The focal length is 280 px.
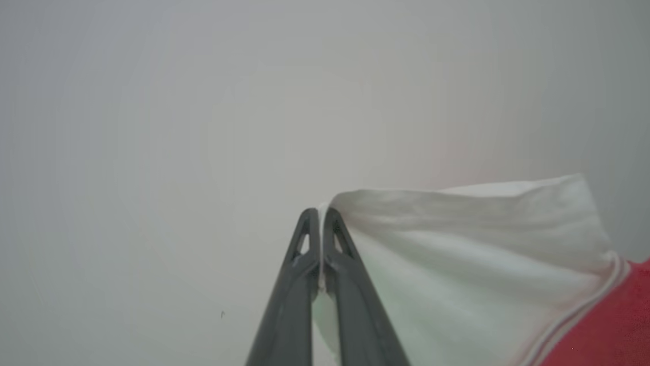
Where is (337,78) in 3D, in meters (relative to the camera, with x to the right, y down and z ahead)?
(0.016, -0.157, 0.409)

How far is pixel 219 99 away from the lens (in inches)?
15.45

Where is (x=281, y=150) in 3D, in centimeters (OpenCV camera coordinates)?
(-6.5, -4.9, 40.5)

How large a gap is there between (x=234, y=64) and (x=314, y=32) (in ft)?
0.416

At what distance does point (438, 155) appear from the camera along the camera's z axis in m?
0.434

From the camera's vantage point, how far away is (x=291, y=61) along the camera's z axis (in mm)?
405

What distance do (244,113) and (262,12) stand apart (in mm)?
155

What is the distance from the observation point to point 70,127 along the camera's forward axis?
36.0cm

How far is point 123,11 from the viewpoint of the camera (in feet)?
1.201

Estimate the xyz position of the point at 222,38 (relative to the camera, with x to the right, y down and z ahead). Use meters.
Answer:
(-0.150, -0.211, 0.391)

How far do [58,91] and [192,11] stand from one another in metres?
0.215

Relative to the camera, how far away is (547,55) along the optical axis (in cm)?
39.4

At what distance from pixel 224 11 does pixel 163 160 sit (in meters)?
0.233

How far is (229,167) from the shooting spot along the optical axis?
39.3 centimetres

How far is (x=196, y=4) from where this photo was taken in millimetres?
382

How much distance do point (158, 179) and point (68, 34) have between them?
9.48 inches

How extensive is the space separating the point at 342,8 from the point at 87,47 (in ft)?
1.215

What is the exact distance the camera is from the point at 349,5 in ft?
1.343
